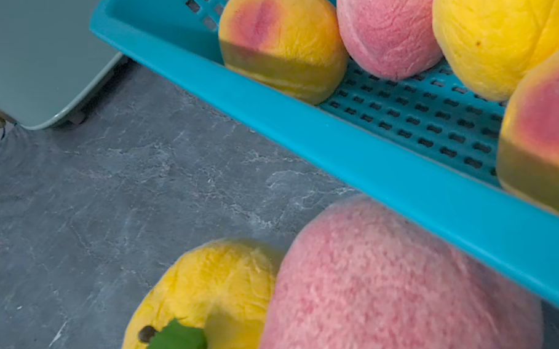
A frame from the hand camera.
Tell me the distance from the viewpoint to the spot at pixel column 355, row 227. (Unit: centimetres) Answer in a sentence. The estimated depth of the spot at pixel column 355, row 227 from the camera is 10.1 cm.
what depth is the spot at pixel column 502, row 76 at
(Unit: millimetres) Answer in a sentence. Along the camera's viewing axis, the spot at pixel column 502, row 76 is 153 mm out.
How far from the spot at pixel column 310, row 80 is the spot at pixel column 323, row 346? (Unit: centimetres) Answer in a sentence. The Euclidean distance from the spot at pixel column 323, row 346 to the spot at pixel column 310, row 80 measures 17.6 cm.
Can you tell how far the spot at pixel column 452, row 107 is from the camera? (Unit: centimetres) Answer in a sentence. The estimated depth of the spot at pixel column 452, row 107 from the camera is 21.1 cm.
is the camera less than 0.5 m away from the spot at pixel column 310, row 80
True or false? true
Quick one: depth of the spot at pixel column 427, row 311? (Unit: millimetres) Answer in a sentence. In this image, the depth of the spot at pixel column 427, row 311 is roughly 85 mm.
